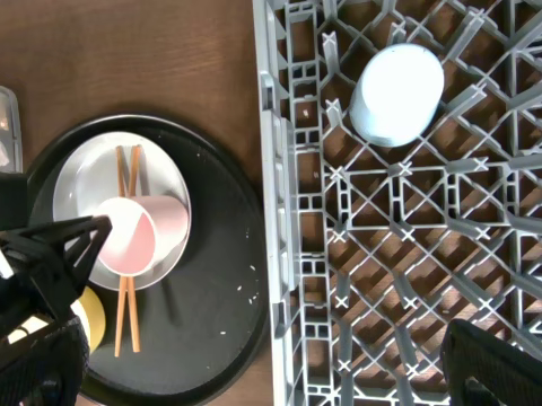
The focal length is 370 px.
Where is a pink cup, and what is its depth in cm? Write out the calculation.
Position in the image: (150, 218)
Edges: (108, 237), (185, 233)
Size in the image = √((185 − 108)² + (237 − 233)²) = 77 px
True size ≈ 7.8 cm
Distance = focal length × true size / size in the image = 370 × 7.8 / 77 = 37.5 cm
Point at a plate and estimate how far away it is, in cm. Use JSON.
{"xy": [87, 185], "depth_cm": 45.8}
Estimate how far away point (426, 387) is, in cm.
36.1
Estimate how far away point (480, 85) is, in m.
0.33
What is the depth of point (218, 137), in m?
0.42
